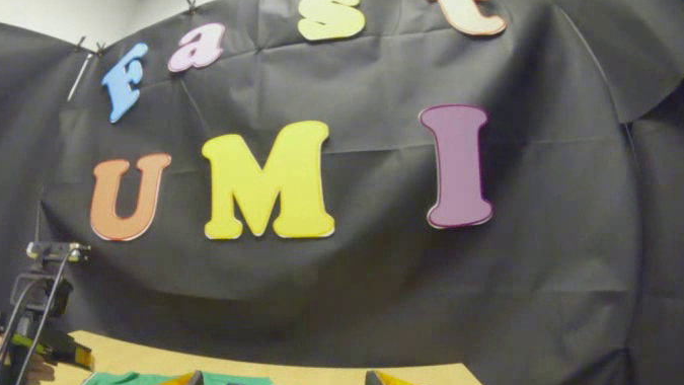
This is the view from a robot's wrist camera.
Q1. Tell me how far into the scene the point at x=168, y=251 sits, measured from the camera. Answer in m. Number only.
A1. 0.778

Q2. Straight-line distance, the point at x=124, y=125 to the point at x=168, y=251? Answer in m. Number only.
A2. 0.584

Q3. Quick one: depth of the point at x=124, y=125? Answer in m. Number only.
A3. 0.949

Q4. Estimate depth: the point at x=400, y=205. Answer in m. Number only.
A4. 0.705

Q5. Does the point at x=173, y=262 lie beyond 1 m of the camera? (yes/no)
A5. no

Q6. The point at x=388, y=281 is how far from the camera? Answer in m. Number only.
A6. 0.702

